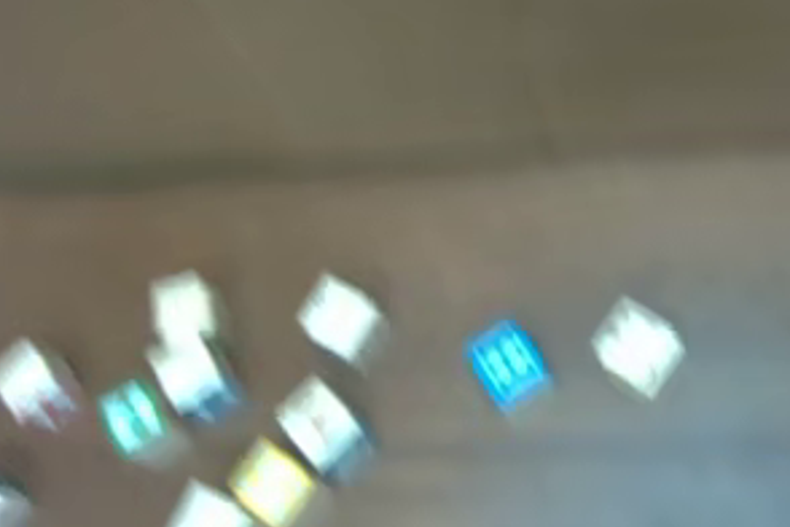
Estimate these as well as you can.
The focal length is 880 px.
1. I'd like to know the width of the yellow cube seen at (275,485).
0.040 m
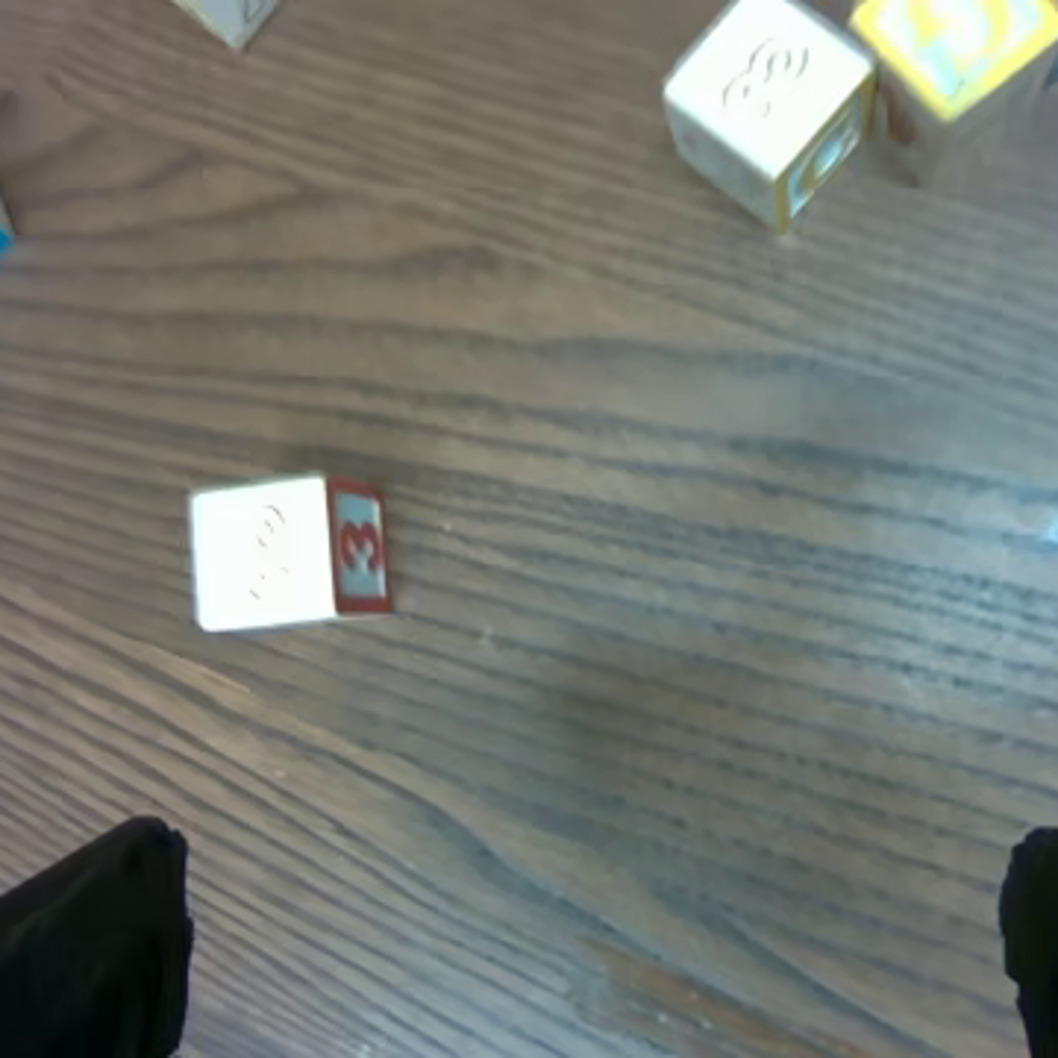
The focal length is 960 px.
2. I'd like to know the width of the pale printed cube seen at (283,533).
0.040 m
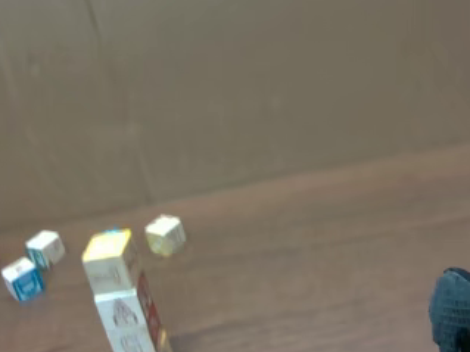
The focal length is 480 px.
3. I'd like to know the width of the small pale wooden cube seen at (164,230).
0.040 m
